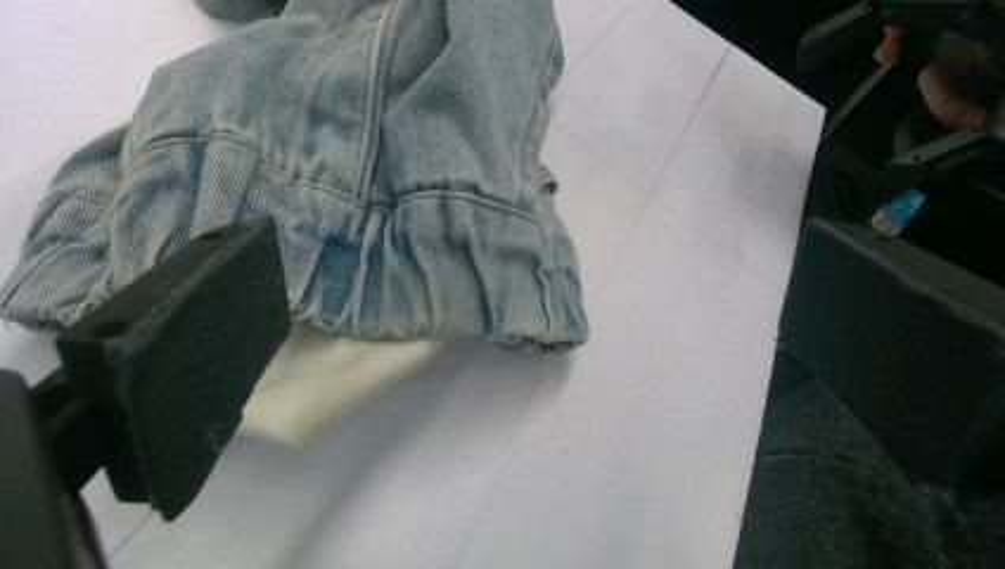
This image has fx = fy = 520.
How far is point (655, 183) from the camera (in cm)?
33.4
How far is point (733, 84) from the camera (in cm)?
43.4
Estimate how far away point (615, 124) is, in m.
0.349
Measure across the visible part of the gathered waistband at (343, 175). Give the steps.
Physical span ≈ 18.1 cm
Edges: (55, 175), (553, 175)
Span in the image = 553 - 55 = 498 px
